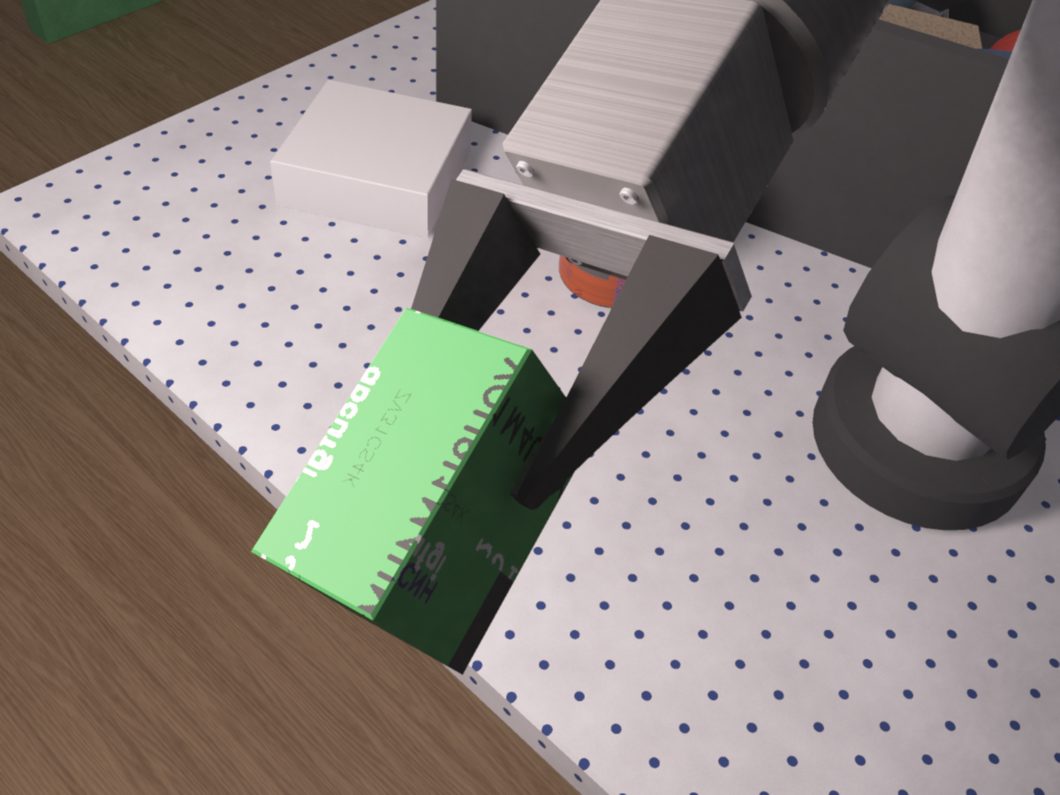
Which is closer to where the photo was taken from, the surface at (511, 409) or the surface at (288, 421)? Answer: the surface at (511, 409)
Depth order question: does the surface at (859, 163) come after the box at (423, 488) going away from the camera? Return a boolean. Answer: true
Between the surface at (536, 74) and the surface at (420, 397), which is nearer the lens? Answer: the surface at (420, 397)
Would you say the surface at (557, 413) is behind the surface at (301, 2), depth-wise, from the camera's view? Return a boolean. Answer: false
